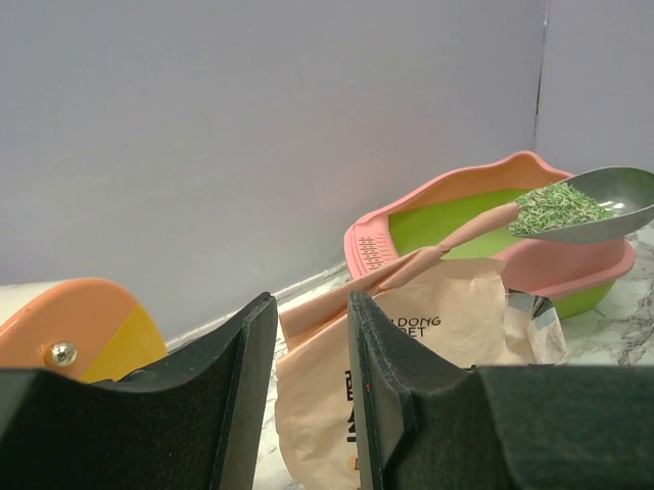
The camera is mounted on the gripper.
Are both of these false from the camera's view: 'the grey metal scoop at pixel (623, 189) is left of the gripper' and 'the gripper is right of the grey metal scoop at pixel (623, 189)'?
yes

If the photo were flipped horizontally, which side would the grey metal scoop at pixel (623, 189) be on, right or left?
left

